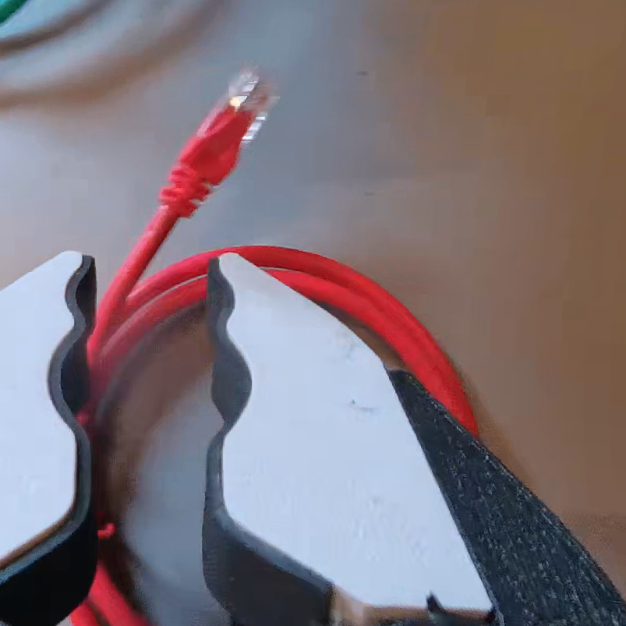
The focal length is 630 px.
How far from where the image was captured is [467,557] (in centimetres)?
7.5

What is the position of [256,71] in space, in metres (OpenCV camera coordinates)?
(-0.020, -0.077, 0.198)

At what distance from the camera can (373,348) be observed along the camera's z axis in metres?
0.186

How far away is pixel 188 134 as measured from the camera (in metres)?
0.190

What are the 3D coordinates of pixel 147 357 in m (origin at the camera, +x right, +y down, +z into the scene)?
(-0.048, 0.012, 0.173)

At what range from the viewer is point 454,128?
0.674ft

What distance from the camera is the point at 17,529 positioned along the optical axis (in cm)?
6.4

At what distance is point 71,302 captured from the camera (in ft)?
0.337

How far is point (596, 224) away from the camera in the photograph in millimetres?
206

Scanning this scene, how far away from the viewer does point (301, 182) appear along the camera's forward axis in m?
0.193

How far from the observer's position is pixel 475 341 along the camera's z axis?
0.192 meters
